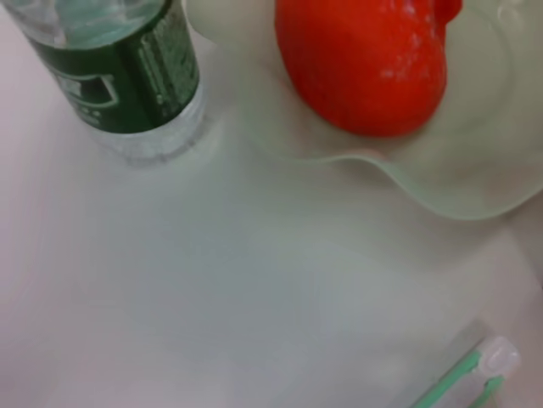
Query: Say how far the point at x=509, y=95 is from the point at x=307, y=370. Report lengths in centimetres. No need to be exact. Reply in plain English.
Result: 16 cm or so.
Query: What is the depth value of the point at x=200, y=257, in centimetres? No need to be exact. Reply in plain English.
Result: Around 23 cm.
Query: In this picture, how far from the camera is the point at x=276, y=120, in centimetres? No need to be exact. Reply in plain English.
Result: 21 cm or so.
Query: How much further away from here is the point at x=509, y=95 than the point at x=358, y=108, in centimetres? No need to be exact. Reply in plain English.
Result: It's 4 cm farther away.
